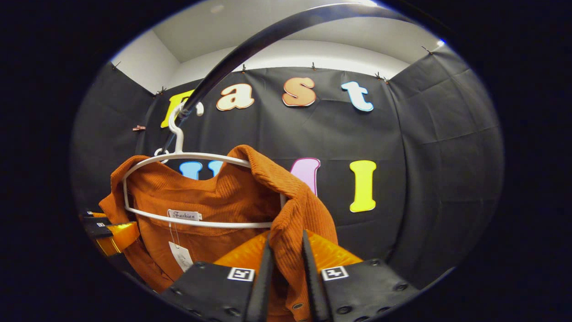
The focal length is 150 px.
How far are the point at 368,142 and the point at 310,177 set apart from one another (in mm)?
404

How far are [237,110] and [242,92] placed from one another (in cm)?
16.2

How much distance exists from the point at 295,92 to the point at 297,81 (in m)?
0.120

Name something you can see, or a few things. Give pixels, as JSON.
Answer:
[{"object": "hanger", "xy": [181, 154]}, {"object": "rail", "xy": [249, 46]}]

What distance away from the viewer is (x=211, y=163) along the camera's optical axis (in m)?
0.650

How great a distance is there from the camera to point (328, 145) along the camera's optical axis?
0.695 meters

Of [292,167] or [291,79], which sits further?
[291,79]

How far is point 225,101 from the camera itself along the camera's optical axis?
77.3cm

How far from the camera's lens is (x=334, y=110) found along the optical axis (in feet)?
2.507

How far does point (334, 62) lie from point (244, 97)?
1.115 m

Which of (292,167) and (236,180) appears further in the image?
(292,167)

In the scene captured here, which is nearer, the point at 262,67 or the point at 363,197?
the point at 363,197

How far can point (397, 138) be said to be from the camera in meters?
0.730

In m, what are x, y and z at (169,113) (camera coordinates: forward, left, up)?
(0.749, 0.828, 0.389)

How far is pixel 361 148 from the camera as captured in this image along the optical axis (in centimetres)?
69.7

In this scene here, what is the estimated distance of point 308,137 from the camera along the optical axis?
70.6 centimetres

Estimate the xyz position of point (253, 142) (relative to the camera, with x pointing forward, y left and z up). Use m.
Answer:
(0.696, 0.159, 0.100)

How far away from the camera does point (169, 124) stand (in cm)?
15.8
